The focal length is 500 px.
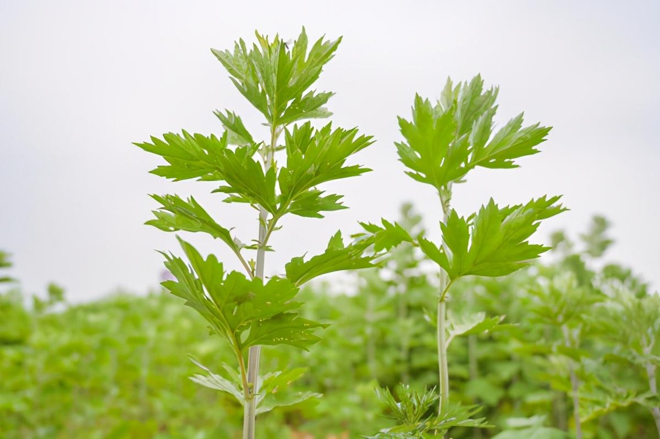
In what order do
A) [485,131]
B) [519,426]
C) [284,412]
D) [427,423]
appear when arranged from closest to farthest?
[427,423] < [485,131] < [519,426] < [284,412]

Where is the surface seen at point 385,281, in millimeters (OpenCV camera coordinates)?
(262, 293, 2322)

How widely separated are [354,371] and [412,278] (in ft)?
1.77

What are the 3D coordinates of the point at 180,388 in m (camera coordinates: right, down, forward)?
(-0.81, 0.91, 2.68)

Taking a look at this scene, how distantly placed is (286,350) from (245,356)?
1.71 m

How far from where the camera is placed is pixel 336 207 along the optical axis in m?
0.72

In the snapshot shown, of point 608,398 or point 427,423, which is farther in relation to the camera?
point 608,398

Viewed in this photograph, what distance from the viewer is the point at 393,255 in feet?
6.81

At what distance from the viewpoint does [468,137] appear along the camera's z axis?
28.9 inches

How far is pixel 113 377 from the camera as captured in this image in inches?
107

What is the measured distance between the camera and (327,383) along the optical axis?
93.2 inches

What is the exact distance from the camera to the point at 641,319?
989 millimetres

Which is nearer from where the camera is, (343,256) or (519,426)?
(343,256)

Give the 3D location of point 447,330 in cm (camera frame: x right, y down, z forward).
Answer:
(19, 18, 80)

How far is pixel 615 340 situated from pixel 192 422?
2208mm

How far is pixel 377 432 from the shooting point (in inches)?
26.3

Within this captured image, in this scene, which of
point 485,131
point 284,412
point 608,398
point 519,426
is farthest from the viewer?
point 284,412

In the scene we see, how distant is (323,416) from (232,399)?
1.37 ft

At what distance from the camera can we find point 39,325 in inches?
128

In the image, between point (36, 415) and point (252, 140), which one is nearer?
point (252, 140)

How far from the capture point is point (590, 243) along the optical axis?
207cm

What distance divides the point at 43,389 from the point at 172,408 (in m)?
0.75

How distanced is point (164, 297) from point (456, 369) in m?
3.15
